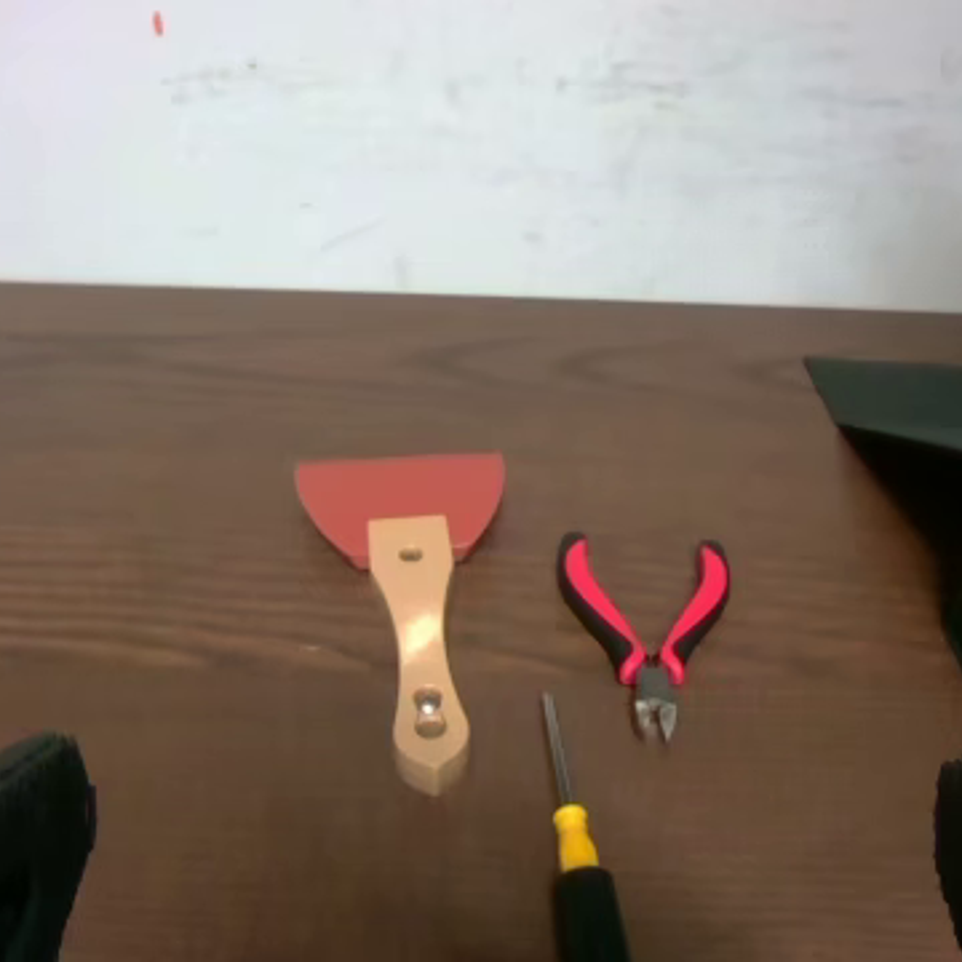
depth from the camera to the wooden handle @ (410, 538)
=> It's 36.6 cm away.
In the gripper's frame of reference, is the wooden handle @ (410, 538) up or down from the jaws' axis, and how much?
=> For the arm to point straight at the wooden handle @ (410, 538), its up/down shift in the end effector's frame is 11.0 cm down.
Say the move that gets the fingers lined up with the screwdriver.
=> Correction is 1.9 cm to the right and 13.9 cm down.
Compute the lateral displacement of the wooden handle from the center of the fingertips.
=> From here, 4.6 cm to the left.
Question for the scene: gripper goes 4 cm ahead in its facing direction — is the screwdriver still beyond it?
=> yes
